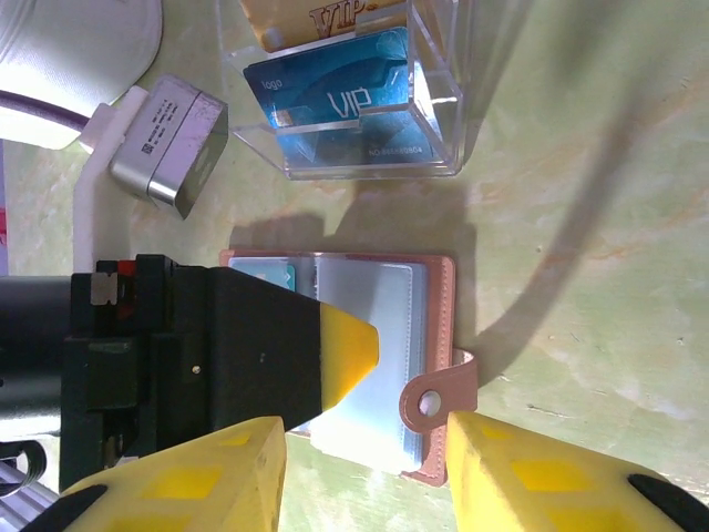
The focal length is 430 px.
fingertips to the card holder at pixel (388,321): 4.2 in
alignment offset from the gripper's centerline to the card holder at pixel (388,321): Right 0.5 in, down 1.4 in
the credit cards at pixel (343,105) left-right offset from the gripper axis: Left 0.3 in
